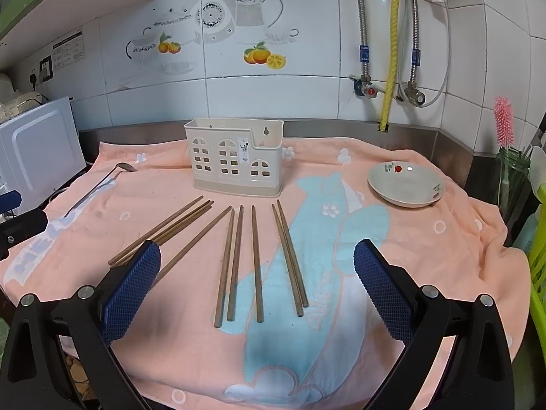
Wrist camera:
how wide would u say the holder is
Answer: 194 mm
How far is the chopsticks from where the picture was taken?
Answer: 336 mm
